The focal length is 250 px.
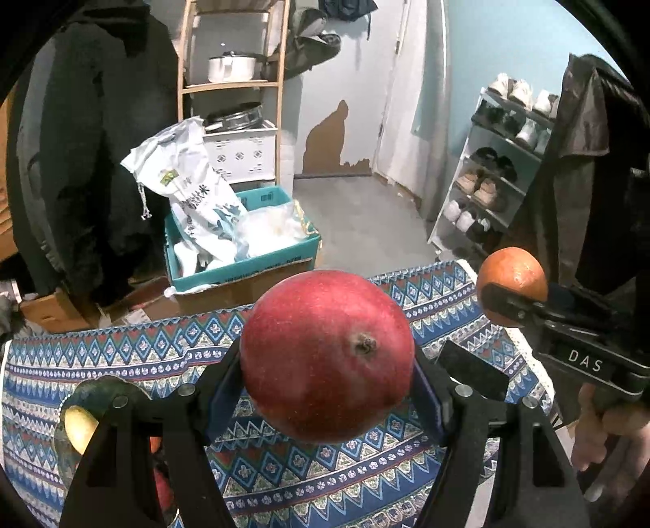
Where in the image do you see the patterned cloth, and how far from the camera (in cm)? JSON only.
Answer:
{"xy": [325, 479], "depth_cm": 22.9}

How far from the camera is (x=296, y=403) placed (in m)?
0.068

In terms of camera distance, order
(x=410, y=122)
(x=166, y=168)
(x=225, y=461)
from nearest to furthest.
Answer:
(x=225, y=461)
(x=166, y=168)
(x=410, y=122)

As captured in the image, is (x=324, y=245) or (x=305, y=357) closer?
(x=305, y=357)

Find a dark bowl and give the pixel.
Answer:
(95, 392)

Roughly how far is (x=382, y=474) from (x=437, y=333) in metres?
0.269

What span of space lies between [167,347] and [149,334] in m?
0.041

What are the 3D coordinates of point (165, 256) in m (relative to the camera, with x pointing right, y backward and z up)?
(-0.349, -0.474, 0.038)

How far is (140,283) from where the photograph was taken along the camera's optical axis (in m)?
0.670

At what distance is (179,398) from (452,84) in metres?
1.644

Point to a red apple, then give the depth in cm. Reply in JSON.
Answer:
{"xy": [327, 353], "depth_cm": 7.0}

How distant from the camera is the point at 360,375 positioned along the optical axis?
0.229 ft

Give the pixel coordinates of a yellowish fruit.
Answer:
[79,428]

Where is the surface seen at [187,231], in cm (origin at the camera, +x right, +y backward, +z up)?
(-30.4, -49.5, 9.6)

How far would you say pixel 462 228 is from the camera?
3.384 ft

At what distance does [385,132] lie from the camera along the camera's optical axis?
1.589 m

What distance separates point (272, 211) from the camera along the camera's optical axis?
0.537 metres

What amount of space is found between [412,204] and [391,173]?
1.037 ft

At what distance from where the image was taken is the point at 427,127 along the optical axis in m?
1.328

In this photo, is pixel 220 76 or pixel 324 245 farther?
pixel 324 245

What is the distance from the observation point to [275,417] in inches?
2.86
